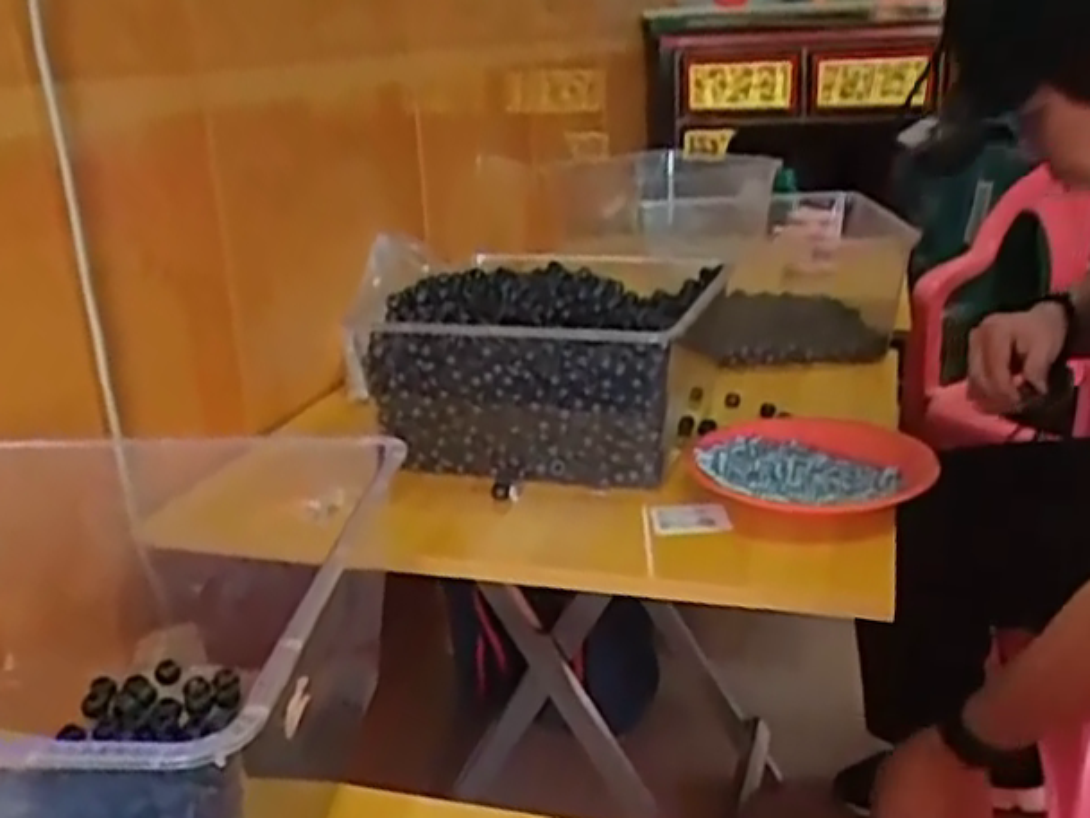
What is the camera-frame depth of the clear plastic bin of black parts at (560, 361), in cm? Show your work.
Opposite edges: (350, 333), (679, 338)
Real span parallel to the image plane ≈ 30.9 cm
Span in pixels = √((679 − 350)² + (338 − 333)²) = 329 px
Focal length ≈ 1090 px
Distance = focal length × real span / span in pixels = 1090 × 30.9 / 329 = 102.4 cm
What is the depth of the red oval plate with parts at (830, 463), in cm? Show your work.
Opposite edges: (693, 467), (940, 467)
Real span parallel to the image plane ≈ 20.5 cm
Span in pixels = 940 − 693 = 247 px
Distance = focal length × real span / span in pixels = 1090 × 20.5 / 247 = 90.5 cm
